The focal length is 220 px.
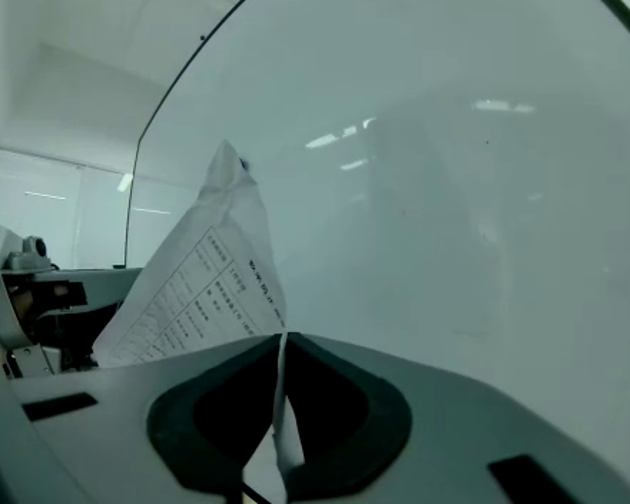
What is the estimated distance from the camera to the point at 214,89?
0.277 metres

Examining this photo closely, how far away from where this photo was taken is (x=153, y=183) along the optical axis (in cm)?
44.6

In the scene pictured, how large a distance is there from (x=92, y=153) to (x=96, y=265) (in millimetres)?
1455

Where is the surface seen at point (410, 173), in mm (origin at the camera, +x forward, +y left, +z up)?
(116, -56, 44)

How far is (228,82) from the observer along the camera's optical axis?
0.251m

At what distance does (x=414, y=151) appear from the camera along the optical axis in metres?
0.114

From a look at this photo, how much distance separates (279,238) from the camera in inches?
6.73

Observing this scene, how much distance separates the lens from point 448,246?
0.347 feet

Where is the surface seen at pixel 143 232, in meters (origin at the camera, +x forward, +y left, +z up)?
(0.477, 0.460, 0.043)

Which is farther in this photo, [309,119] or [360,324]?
[309,119]

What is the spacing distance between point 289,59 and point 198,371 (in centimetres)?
27.0

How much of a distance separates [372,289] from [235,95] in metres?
0.291

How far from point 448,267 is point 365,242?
0.158 ft

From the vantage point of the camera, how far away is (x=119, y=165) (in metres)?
2.039

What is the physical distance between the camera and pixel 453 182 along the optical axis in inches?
4.08

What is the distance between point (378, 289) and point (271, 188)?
121 mm

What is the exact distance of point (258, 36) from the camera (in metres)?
0.214

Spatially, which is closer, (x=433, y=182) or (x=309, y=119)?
(x=433, y=182)

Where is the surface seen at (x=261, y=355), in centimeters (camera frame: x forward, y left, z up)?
(8.5, 2.1, -4.4)

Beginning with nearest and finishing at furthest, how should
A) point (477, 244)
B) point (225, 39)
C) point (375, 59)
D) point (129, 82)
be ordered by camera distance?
point (477, 244)
point (375, 59)
point (225, 39)
point (129, 82)

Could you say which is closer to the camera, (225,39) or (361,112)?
(361,112)

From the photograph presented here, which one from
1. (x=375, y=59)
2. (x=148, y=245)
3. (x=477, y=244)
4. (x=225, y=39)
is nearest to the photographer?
(x=477, y=244)

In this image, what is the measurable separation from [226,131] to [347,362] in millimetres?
283
